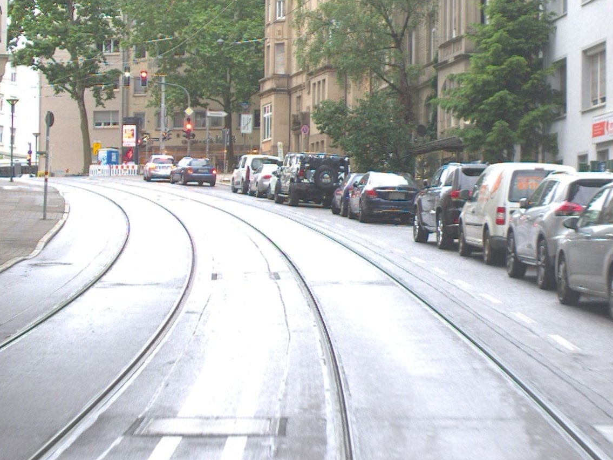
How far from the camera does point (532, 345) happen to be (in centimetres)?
1807

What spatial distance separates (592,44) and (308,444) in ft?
154

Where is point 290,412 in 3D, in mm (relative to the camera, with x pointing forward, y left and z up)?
(12673, 108, -1245)

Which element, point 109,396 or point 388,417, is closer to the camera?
point 388,417

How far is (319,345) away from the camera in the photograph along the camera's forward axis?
17.4 metres

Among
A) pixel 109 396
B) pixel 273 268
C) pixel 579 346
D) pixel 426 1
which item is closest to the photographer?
pixel 109 396

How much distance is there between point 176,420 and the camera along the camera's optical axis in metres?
12.1

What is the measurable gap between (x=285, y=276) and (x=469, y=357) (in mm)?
11991

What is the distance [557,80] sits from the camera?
58966 mm

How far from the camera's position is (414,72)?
7392cm

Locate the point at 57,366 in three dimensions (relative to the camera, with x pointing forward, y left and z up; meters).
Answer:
(15.76, 2.12, -1.15)

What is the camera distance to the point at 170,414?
1244cm

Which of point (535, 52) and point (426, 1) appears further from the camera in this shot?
point (426, 1)

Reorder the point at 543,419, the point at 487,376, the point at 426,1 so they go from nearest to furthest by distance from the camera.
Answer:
1. the point at 543,419
2. the point at 487,376
3. the point at 426,1

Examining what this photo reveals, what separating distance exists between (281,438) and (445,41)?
228 ft

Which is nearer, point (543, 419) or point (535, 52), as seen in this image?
point (543, 419)

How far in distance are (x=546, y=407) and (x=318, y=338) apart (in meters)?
5.43

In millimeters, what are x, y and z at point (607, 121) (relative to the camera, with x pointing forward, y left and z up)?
(54979, -8945, 3208)

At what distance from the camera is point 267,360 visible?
52.6 ft

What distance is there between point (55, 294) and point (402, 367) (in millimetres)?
9743

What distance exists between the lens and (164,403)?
43.0 ft

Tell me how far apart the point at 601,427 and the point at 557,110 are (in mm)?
46647

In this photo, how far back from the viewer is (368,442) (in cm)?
1108
